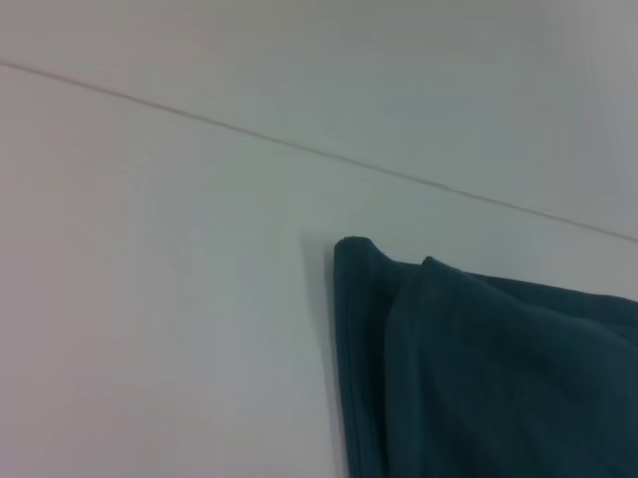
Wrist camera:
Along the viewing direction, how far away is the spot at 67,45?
About 29.0 cm.
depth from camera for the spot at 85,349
The depth is 20.0 cm.
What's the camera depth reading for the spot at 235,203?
That's 26.5 cm.
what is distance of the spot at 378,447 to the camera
Its depth is about 21.5 cm.
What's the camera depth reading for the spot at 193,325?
Roughly 22.0 cm from the viewpoint.
